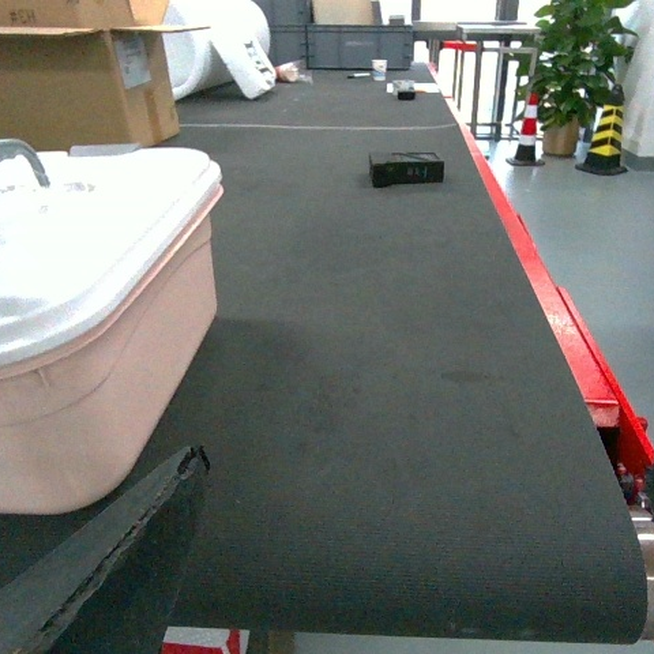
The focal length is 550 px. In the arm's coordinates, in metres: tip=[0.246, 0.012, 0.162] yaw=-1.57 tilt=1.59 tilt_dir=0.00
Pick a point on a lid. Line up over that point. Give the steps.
Lid: at (52, 258)
Where the gripper would land: below the picture
Gap right in the picture ~ -0.206 m
Gap up in the picture ~ 0.228 m
Picture right, in the arm's axes = (cos(yaw), sin(yaw)) = (cos(-1.57), sin(-1.57)) = (0.001, -1.000)
Picture up, in the arm's axes = (-sin(yaw), cos(yaw)) = (1.000, 0.001)
Move = gap right * picture right + gap up * picture up = -0.206 * (0.001, -1.000) + 0.228 * (1.000, 0.001) = (0.228, 0.206) m
New position = tip + move = (0.246, 0.012) + (0.228, 0.206) = (0.474, 0.218) m
Length of the move = sqrt(0.228**2 + 0.206**2) = 0.307 m
Lined up before the move (within 0.02 m)? 0.307 >= 0.02, so no
